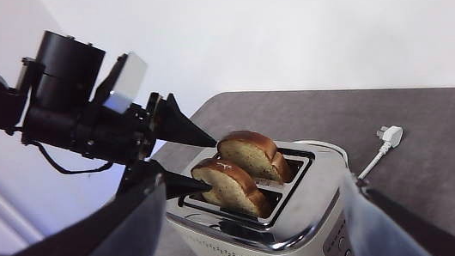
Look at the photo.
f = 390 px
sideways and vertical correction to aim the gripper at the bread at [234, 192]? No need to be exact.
left by 2 centimeters, then down by 18 centimeters
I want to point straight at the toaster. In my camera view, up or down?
down
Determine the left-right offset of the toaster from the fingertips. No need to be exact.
right by 4 centimeters
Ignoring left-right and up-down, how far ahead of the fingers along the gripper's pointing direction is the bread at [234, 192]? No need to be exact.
27 centimeters
